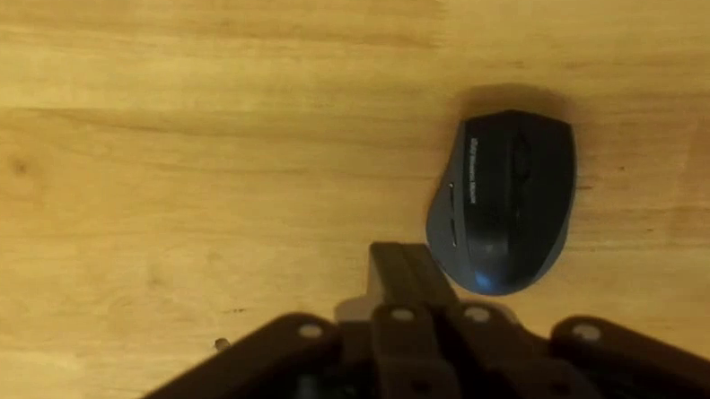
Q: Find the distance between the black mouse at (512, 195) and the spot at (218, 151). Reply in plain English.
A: About 14.2 centimetres.
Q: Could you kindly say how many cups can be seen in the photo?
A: None at all
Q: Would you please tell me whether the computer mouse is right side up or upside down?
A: Right side up
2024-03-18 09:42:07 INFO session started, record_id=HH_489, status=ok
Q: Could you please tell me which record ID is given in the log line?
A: The record ID in the log line is HH_489.
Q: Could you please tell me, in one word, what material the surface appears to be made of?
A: Wood
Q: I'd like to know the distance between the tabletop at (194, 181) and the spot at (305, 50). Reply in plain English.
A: It's about 8.8 centimetres.
